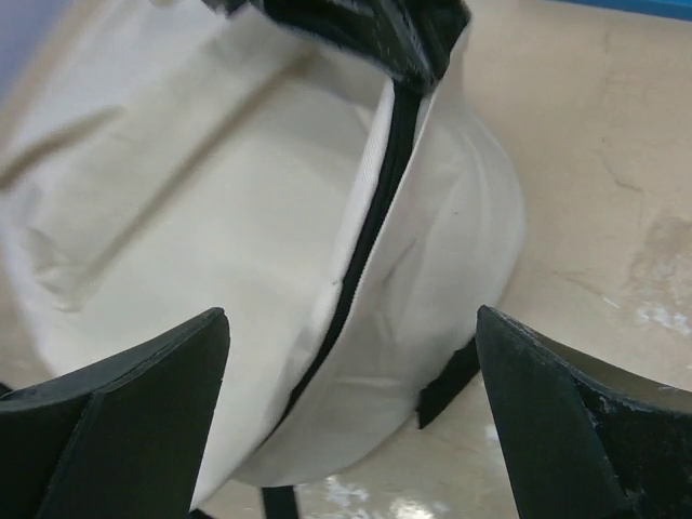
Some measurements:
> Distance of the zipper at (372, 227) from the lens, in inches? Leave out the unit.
6.4
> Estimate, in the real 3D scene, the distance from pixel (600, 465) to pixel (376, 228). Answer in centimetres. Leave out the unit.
10.9
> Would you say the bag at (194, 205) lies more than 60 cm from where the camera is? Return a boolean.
false
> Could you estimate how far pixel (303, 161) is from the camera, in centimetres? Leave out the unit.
24.3
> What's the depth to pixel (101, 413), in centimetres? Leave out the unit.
7.4
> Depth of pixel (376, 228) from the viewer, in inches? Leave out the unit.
6.5
